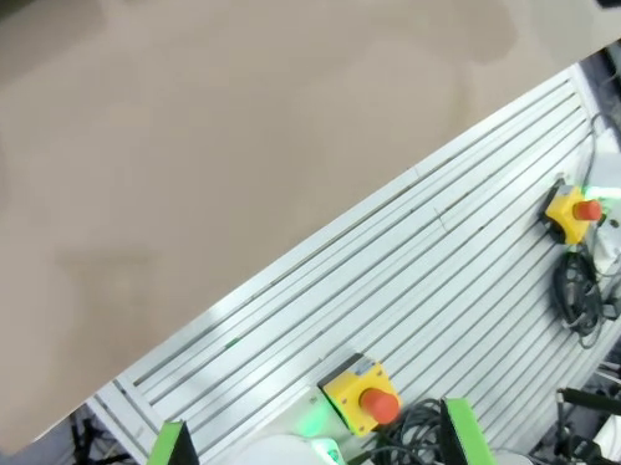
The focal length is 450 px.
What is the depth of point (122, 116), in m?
0.34
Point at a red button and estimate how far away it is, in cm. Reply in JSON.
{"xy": [378, 403], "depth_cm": 51.9}
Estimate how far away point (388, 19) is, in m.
0.43
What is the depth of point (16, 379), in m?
0.33
